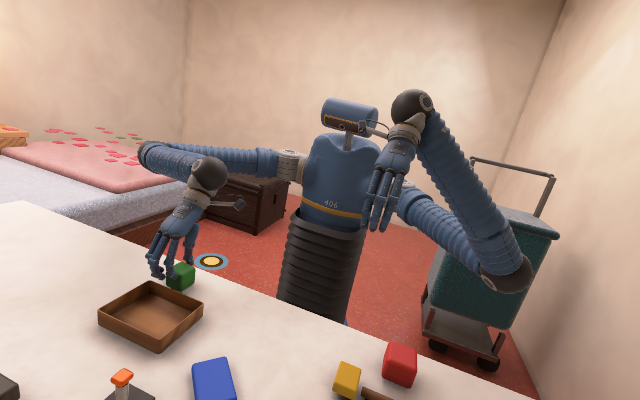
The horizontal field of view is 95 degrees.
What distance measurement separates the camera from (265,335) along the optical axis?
0.62 m

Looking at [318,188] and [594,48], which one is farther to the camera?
[594,48]

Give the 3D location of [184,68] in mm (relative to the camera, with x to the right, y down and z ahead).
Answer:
(-2104, -2042, 4552)

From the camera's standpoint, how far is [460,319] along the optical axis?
201.4 centimetres

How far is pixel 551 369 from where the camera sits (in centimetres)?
168.7

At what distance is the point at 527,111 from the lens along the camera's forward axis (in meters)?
3.23

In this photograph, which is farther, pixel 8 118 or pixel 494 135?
pixel 494 135

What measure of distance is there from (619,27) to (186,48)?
490.9 centimetres

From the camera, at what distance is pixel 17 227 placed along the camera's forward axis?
80.7 centimetres

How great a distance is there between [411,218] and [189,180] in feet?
2.41

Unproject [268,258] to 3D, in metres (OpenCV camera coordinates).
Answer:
(-0.454, 0.515, 2.582)

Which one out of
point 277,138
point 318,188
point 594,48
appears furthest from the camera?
point 277,138

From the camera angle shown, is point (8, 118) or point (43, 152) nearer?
point (43, 152)

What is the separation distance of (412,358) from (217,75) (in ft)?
15.62

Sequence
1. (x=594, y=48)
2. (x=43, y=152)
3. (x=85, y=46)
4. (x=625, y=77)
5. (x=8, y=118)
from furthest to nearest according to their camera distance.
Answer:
(x=85, y=46)
(x=8, y=118)
(x=43, y=152)
(x=594, y=48)
(x=625, y=77)

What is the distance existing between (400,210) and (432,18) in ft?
11.01

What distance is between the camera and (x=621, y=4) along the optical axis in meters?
2.04

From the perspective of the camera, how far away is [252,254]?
8.504 ft

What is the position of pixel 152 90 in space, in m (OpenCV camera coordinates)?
(-2.357, -1.541, 4.126)

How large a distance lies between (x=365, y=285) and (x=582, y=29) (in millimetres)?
2867

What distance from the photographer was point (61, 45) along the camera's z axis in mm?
2989

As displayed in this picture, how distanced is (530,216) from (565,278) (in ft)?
1.49

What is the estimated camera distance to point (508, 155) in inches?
135.21
